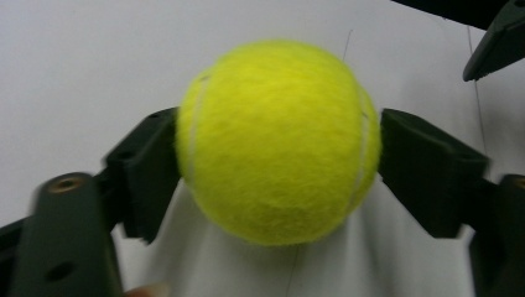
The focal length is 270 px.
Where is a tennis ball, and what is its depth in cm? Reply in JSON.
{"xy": [279, 142], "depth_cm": 6.0}
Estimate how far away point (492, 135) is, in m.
0.165
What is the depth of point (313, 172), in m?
0.061
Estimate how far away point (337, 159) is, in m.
0.065
